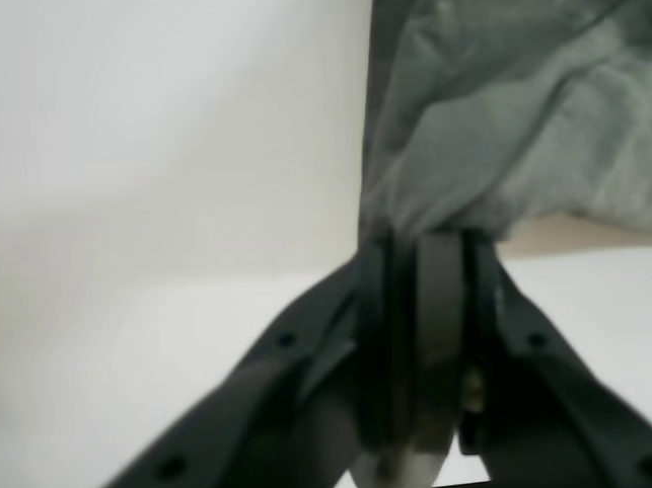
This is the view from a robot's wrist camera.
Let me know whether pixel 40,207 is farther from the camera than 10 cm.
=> Yes
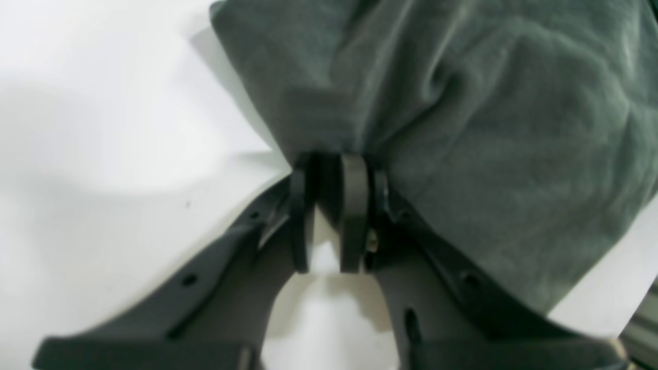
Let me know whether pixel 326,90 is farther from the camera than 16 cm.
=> No
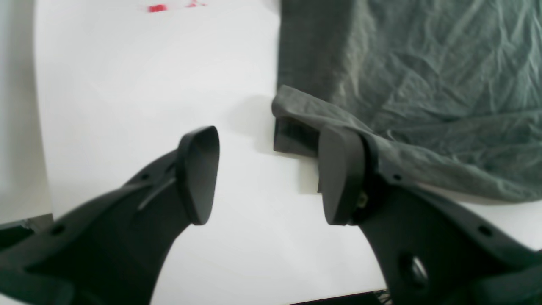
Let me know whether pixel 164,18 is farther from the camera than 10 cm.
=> Yes
